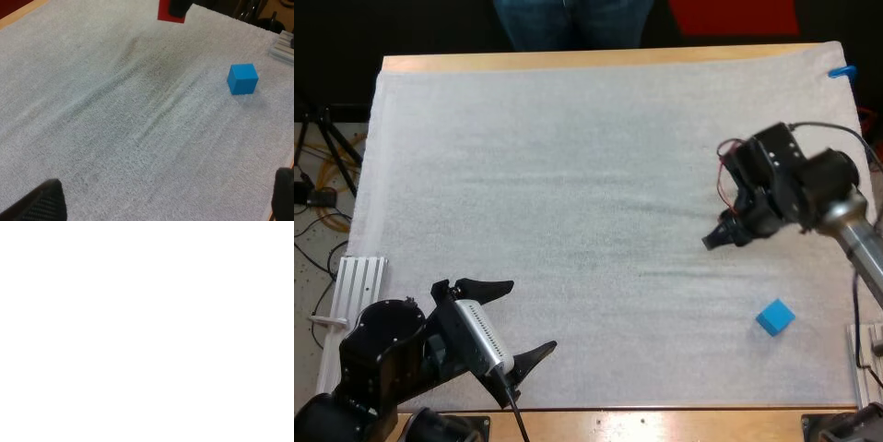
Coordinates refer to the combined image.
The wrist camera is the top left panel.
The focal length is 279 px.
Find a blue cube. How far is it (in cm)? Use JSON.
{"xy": [243, 78], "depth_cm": 47.4}
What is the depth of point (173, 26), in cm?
61.3
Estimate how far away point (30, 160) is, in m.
0.417
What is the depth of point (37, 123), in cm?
45.7
